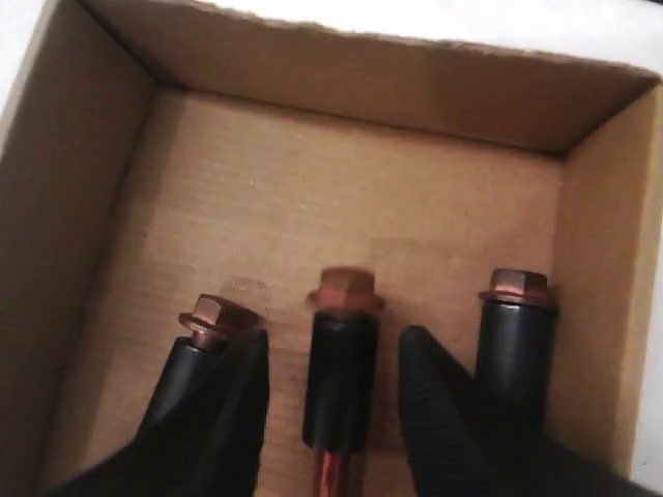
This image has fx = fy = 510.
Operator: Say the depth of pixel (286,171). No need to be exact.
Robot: 6 in
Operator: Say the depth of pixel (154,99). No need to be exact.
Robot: 6 in
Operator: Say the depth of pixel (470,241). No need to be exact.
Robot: 6 in
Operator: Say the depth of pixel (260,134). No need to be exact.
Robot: 6 in
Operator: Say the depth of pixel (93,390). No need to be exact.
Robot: 5 in
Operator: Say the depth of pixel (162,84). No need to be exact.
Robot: 6 in
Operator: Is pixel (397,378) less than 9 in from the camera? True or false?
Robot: true
